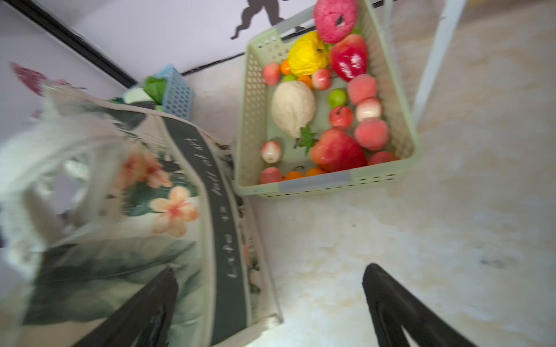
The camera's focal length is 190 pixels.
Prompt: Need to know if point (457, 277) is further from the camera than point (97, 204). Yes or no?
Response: Yes.

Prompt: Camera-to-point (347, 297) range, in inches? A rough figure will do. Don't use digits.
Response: Nine inches.

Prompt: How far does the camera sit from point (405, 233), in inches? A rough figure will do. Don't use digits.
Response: Nine inches.

